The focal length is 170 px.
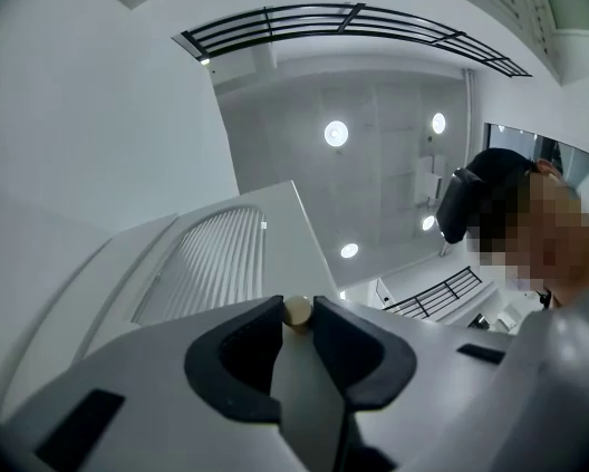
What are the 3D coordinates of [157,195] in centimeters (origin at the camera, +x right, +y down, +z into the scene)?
(-58.5, -15.7, 59.4)

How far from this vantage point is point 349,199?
4954mm

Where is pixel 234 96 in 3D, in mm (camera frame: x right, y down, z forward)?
(-1450, -3291, 3114)

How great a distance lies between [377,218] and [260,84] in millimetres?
5100

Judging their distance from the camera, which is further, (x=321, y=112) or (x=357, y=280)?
(x=357, y=280)

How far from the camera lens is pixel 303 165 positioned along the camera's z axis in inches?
169.91

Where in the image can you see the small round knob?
(297, 312)

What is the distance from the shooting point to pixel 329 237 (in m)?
5.63

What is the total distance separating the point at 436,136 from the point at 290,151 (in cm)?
473.6

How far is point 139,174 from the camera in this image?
49.3 cm

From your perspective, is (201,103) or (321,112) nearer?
(201,103)

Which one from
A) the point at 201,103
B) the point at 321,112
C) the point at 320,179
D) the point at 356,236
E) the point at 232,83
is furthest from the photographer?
the point at 356,236

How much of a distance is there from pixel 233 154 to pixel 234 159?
12.3cm

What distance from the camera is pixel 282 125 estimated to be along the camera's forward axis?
366.7cm

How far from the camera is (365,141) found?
157.42 inches

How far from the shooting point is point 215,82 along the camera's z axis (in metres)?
2.90

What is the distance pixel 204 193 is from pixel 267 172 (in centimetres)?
363.6

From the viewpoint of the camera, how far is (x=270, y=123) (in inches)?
141.90
